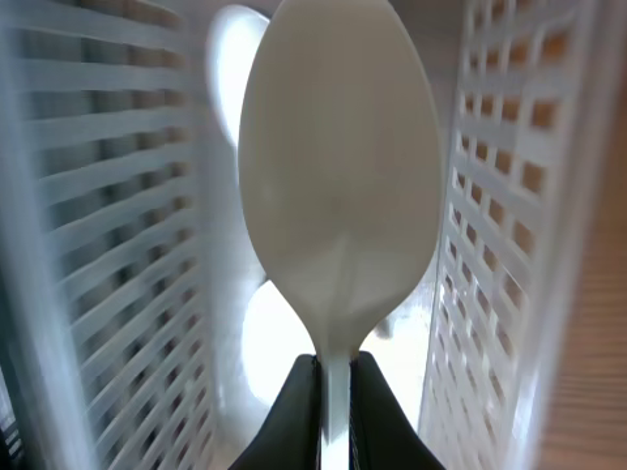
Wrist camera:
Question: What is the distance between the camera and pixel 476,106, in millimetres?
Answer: Looks like 159 millimetres.

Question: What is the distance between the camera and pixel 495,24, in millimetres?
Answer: Looks like 149 millimetres.

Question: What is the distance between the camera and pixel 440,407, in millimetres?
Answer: Looks like 205 millimetres.

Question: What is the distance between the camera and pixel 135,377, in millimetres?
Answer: Looks like 149 millimetres.

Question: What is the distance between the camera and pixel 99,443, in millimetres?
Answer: Looks like 134 millimetres.

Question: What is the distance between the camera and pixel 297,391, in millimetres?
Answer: Looks like 74 millimetres.

